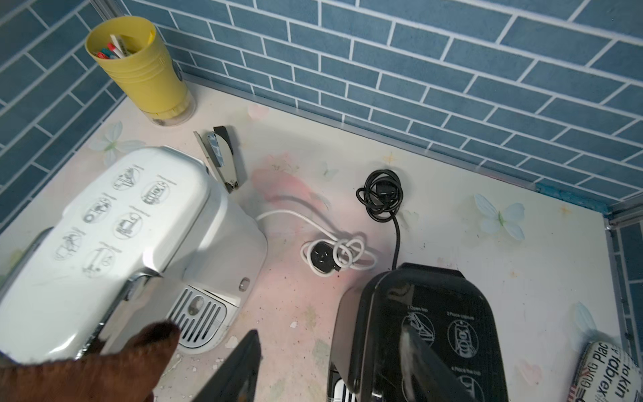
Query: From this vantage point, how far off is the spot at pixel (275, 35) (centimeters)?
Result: 44.8
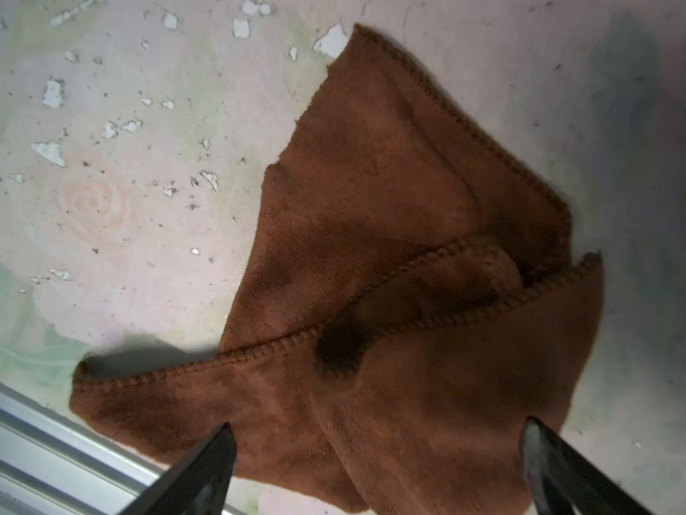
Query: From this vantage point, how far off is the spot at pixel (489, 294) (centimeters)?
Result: 12.5
